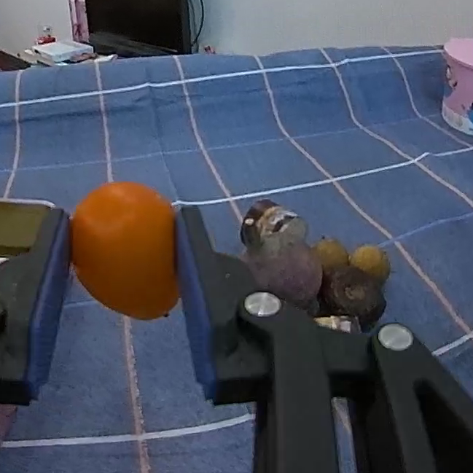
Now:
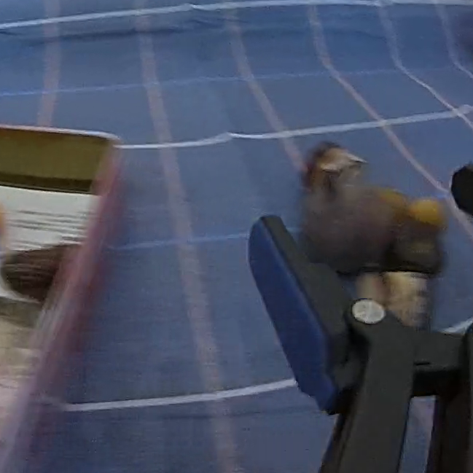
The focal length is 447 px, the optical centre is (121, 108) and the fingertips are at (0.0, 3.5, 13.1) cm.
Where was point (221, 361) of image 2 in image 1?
[149, 406]
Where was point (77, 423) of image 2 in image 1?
[11, 457]
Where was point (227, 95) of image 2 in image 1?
[179, 166]
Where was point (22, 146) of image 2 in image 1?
out of view
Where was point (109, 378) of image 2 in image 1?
[43, 419]
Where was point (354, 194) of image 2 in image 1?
[278, 245]
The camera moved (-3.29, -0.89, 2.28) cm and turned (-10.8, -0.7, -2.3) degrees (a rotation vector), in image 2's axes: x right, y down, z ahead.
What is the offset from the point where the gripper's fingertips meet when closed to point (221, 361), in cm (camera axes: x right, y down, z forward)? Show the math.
Match in image 1: (149, 406)
Lens distortion: too large to triangulate
Depth ~ 16.7 cm
Right of the camera ~ 4.3 cm
Down from the camera ~ 10.9 cm
From the fingertips = (right, down, depth) - fingertips = (4.3, 10.9, 16.7) - (0.0, 3.5, 13.1) = (4.3, 7.4, 3.6) cm
Between the fingers? no
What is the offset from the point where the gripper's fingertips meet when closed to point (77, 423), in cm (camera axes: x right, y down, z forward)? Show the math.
Match in image 1: (11, 457)
Lens distortion: too large to triangulate
Depth ~ 14.6 cm
Right of the camera ~ -1.8 cm
Down from the camera ~ 12.6 cm
From the fingertips = (right, down, depth) - fingertips = (-1.8, 12.6, 14.6) - (0.0, 3.5, 13.1) = (-1.8, 9.1, 1.5) cm
Between the fingers? no
